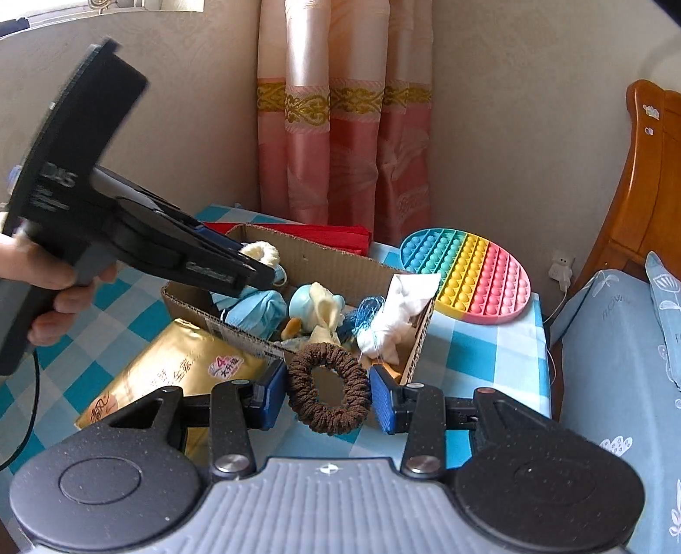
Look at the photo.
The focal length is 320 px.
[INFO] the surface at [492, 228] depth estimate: 1041 mm.
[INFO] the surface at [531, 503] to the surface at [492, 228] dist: 1139 mm.
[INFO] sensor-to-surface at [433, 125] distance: 930 mm.
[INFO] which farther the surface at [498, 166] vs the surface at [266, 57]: The surface at [498, 166].
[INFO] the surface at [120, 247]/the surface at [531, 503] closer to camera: The surface at [531, 503].
